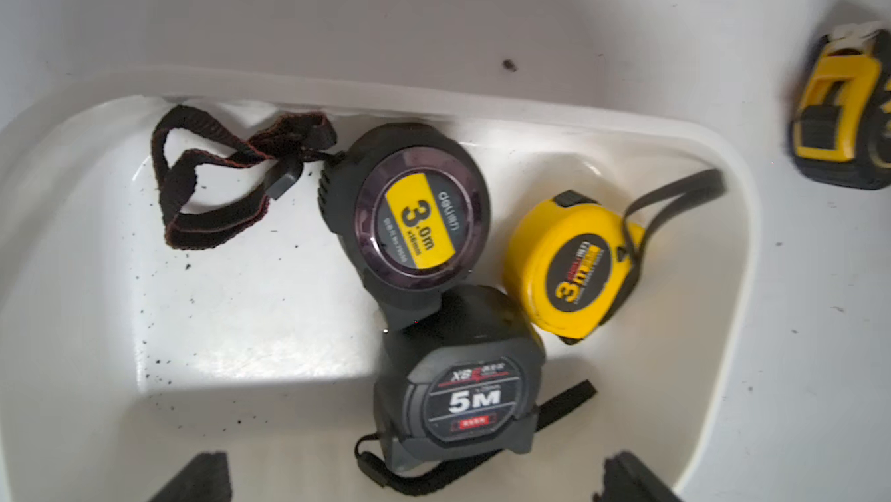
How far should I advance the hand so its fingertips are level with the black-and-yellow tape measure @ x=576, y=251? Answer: 10 centimeters
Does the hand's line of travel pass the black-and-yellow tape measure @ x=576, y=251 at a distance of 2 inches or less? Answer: No
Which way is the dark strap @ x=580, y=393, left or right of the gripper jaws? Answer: Right
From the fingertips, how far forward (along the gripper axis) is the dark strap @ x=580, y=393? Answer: 10 centimeters
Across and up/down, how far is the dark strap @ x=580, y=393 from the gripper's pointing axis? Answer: 8 centimeters to the right, then 9 centimeters down
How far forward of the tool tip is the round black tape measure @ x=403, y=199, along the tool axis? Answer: 8 centimeters
